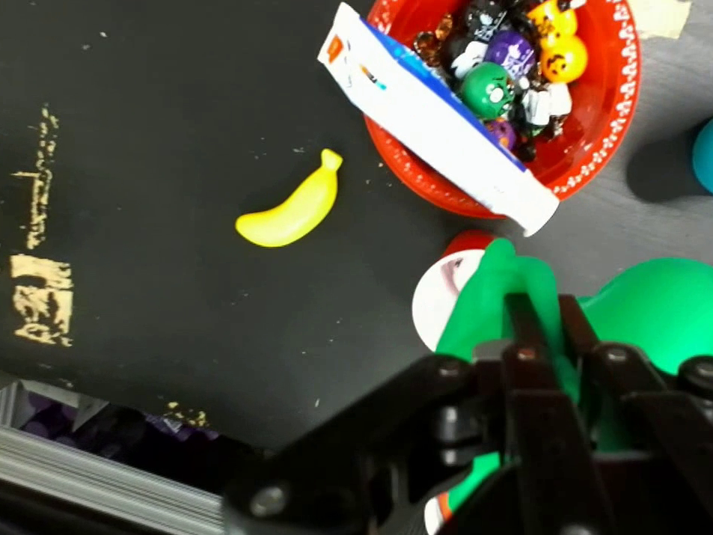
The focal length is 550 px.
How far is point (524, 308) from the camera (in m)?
0.15
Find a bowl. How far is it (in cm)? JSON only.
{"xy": [574, 156], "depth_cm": 36.5}
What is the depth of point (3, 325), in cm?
47.2
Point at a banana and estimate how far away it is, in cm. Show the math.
Pixel: (275, 227)
Edges: (252, 242), (336, 175)
Size in the image = √((336 − 252)² + (242 − 175)²) = 107 px
Real size ≈ 8.2 cm
Distance from the camera = focal length × real size / size in the image = 550 × 8.2 / 107 = 42.1 cm
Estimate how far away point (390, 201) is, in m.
0.43
